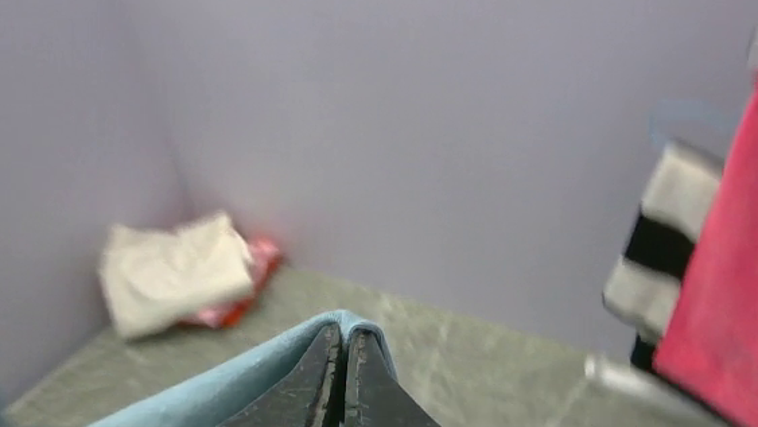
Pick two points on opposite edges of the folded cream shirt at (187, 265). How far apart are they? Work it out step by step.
Actual span ≈ 25.0 cm
Opposite edges: (101, 287), (248, 251)
Apparent span = sqrt((248 - 101)^2 + (287 - 251)^2) = 151 px
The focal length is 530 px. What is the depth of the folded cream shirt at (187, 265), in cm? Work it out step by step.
Depth = focal length * actual span / apparent span = 530 * 25.0 / 151 = 87.7 cm
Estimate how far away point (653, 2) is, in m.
0.51
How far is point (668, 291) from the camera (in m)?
0.54
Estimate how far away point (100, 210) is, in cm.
92.6
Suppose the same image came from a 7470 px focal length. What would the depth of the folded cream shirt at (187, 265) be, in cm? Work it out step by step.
Depth = focal length * actual span / apparent span = 7470 * 25.0 / 151 = 1236.8 cm
